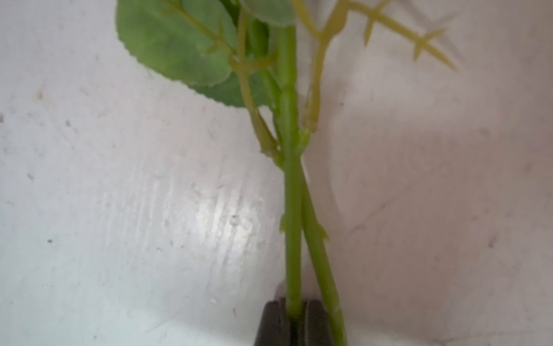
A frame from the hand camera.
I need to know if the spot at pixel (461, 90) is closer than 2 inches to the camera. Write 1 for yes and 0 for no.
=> 0
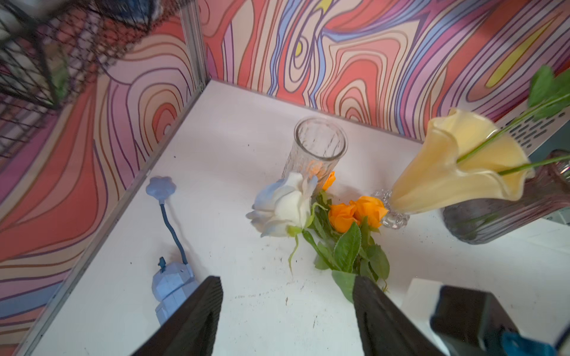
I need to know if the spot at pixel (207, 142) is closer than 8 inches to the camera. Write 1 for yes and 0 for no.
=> 0
